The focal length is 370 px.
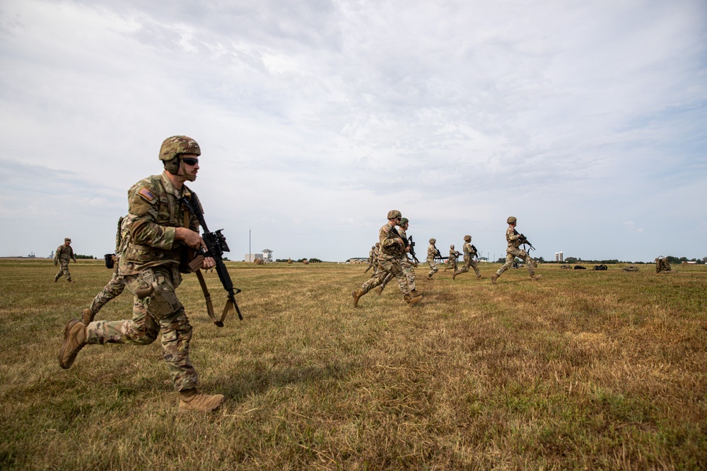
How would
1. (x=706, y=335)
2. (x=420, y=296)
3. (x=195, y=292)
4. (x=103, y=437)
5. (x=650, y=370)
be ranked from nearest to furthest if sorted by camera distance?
1. (x=103, y=437)
2. (x=650, y=370)
3. (x=706, y=335)
4. (x=420, y=296)
5. (x=195, y=292)

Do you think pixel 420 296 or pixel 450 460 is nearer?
pixel 450 460

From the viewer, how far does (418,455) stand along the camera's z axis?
254 cm

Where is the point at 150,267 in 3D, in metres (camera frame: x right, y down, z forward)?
(-1.97, 0.31, 3.56)

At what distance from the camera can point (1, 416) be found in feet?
10.7

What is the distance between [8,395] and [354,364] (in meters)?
3.70

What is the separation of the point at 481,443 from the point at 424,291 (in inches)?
403

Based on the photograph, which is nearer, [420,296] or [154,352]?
[154,352]

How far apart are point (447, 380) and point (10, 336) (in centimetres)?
760

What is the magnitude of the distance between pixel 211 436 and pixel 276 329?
4.14 m

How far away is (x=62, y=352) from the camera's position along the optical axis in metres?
3.94

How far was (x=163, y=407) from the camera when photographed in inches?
136

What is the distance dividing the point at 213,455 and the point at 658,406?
3.59 metres

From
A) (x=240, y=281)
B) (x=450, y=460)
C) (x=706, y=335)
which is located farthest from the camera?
(x=240, y=281)

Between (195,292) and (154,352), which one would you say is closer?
(154,352)

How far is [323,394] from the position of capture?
365cm

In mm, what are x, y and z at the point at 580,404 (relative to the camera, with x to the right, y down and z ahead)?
(1987, 1477, 3207)

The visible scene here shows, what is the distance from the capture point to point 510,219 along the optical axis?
16031 mm

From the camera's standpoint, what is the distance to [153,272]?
3578 mm

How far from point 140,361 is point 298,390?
2704 millimetres

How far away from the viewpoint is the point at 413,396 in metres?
3.54

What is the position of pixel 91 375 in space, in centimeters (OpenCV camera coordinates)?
(-322, 172, 451)

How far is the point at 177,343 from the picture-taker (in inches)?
140
